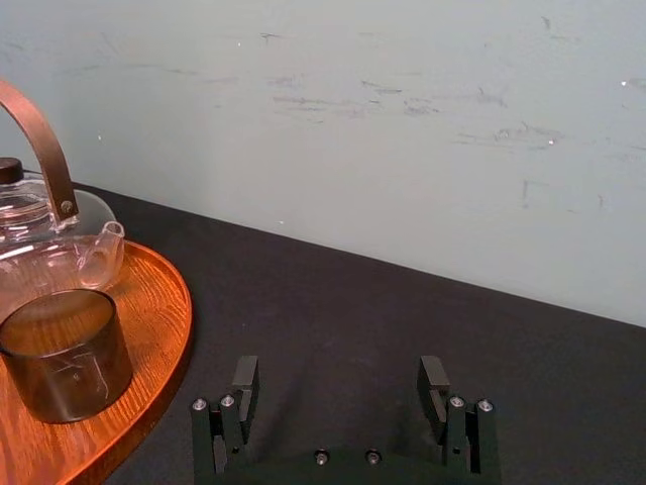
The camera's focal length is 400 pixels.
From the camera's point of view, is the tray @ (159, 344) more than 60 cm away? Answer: Nope.
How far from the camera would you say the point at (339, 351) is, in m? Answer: Depth: 0.325 m.
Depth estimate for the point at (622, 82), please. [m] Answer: About 0.303 m from the camera.
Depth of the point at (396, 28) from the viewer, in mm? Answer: The camera is 345 mm from the point at (396, 28).
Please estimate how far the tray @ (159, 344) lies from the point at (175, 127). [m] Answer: They're about 0.285 m apart.
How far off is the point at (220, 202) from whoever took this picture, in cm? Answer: That's 50.9 cm.
